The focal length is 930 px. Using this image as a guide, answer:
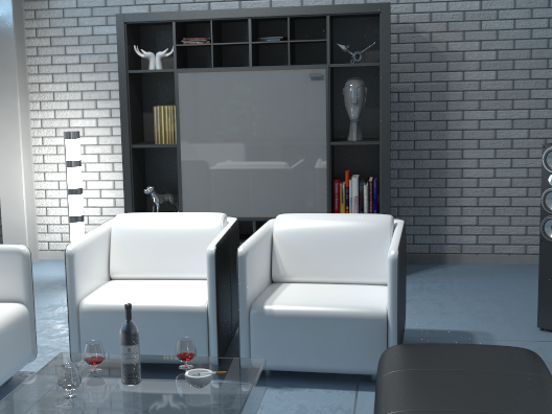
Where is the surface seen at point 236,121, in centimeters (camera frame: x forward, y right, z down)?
(661, -28, -61)

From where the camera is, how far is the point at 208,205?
22.0ft

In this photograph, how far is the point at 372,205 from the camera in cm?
663

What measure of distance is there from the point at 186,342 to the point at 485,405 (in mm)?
1197

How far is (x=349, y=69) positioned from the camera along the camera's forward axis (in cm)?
682

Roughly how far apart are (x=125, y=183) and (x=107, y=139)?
0.74 metres

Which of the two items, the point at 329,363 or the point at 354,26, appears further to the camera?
the point at 354,26

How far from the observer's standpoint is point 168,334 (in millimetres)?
4497

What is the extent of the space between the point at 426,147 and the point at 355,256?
94.2 inches

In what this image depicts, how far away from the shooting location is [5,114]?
7100 mm

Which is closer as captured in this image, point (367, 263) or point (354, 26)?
point (367, 263)

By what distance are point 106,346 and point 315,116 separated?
264 centimetres

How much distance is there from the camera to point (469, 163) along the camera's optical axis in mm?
7027

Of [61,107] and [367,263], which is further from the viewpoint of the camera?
[61,107]

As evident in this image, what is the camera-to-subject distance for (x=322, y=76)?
6.48 m

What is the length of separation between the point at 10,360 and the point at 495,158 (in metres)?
4.08

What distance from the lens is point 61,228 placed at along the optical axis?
296 inches

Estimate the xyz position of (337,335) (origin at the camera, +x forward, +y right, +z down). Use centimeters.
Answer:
(434, 28, 60)

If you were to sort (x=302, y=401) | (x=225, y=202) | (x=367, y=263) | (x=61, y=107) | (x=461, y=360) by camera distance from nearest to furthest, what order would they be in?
(x=461, y=360) < (x=302, y=401) < (x=367, y=263) < (x=225, y=202) < (x=61, y=107)

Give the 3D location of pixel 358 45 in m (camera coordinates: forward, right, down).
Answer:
(6.79, 0.59, -1.17)

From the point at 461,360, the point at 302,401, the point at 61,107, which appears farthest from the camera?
the point at 61,107

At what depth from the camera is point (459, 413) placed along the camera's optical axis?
3069 mm

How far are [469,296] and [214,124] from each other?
6.97 feet
